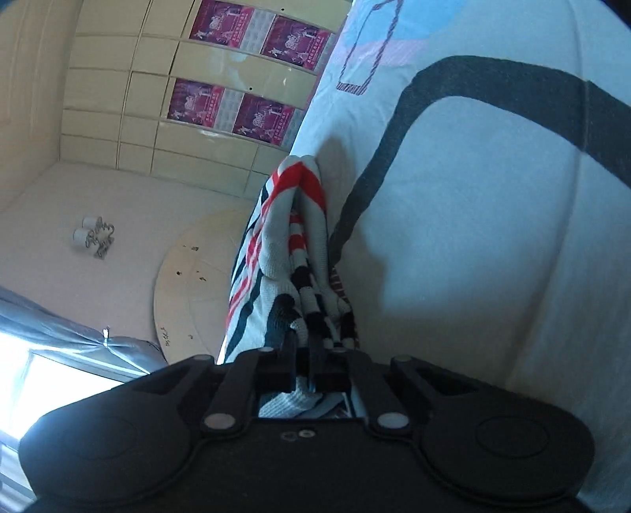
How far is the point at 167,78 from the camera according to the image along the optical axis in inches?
76.45

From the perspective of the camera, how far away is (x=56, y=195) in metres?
1.858

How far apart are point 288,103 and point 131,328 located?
211.3cm

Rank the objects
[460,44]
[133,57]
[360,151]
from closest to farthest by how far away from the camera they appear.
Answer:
[460,44]
[360,151]
[133,57]

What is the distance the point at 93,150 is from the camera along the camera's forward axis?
2214 mm

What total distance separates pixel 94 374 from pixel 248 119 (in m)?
2.267

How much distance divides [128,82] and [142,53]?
0.302m

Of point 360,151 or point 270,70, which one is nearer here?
point 360,151

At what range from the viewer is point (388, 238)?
15.2cm

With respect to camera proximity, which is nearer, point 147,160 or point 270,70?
point 270,70

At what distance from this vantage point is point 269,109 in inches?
90.24

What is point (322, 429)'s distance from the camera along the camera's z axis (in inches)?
2.36

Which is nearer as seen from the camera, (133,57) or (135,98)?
(133,57)

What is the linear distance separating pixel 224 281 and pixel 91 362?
0.997 meters

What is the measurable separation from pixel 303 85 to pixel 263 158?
2.536 feet

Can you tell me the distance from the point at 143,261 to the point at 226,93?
153.5cm

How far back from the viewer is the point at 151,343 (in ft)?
4.563

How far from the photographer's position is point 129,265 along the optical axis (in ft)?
5.743

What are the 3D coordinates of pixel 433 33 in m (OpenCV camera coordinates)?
(0.075, -0.140, 0.122)

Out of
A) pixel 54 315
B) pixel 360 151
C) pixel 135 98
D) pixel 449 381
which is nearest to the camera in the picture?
pixel 449 381

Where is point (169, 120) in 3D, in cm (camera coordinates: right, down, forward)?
(-122.6, -133.9, 220.9)

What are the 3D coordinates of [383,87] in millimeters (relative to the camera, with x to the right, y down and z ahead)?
(54, -130, 177)

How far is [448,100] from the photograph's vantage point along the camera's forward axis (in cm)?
11.2
